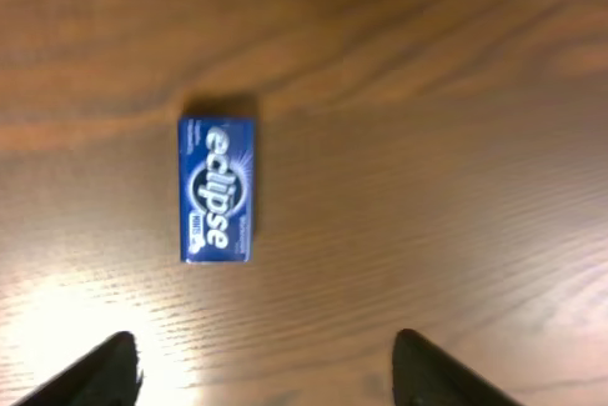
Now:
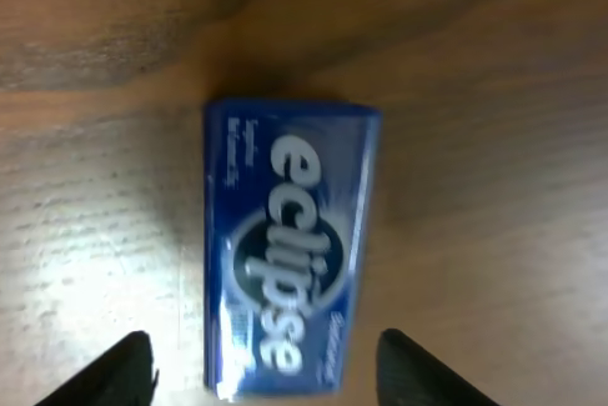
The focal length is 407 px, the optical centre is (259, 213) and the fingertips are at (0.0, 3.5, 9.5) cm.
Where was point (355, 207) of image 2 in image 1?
[244, 163]
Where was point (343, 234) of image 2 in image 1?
[241, 175]
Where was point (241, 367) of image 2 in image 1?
[198, 246]
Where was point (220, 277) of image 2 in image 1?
[186, 198]
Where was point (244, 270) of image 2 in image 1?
[197, 193]
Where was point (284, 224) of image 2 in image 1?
[213, 170]
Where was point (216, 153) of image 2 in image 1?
[183, 141]
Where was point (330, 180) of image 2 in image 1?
[232, 150]
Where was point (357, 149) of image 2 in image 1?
[244, 136]
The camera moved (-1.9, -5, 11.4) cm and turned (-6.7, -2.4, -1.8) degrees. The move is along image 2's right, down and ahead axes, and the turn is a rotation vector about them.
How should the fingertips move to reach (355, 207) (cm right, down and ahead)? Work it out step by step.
Same point in image 1: (244, 163)
Lens distortion: small
Without the rotation = (244, 163) rotated by (6.7, 2.4, 1.8) degrees = (263, 114)
Shift in y = 114 - 207 = -93 px
Pixels from centre = 114 - 213 = -99 px
Depth = (focal length * move down - pixels from centre * move ahead) / shift = (407 * (-5) - (-99) * 11.4) / (-93) = (-2035 - (-1128.6)) / (-93) = -906.4 / (-93) = 9.7 cm
Right of the camera = (x - centre x) * depth / focal length = (355 - 259) * 9.7 / 407 = 2.3 cm
Down from the camera = (y - centre y) * depth / focal length = (207 - 213) * 9.7 / 407 = -0.1 cm
From the fingertips = (right, down, depth) - fingertips = (2.3, -0.1, 9.7) - (0.0, 3.5, 9.5) = (2.3, -3.6, 0.2) cm
Between the fingers? no
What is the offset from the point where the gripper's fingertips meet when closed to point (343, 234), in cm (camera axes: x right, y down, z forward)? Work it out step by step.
Same point in image 1: (241, 175)
Lens distortion: small
Without the rotation = (241, 175) rotated by (6.7, 2.4, 1.8) degrees = (260, 126)
Shift in y = 126 - 234 = -108 px
Pixels from centre = 126 - 213 = -87 px
Depth = (focal length * move down - pixels from centre * move ahead) / shift = (407 * (-5) - (-87) * 11.4) / (-108) = (-2035 - (-991.8)) / (-108) = -1043.2 / (-108) = 9.7 cm
Right of the camera = (x - centre x) * depth / focal length = (343 - 259) * 9.7 / 407 = 2.0 cm
Down from the camera = (y - centre y) * depth / focal length = (234 - 213) * 9.7 / 407 = 0.5 cm
From the fingertips = (right, down, depth) - fingertips = (2.0, 0.5, 9.7) - (0.0, 3.5, 9.5) = (2.0, -3.0, 0.2) cm
Between the fingers? no
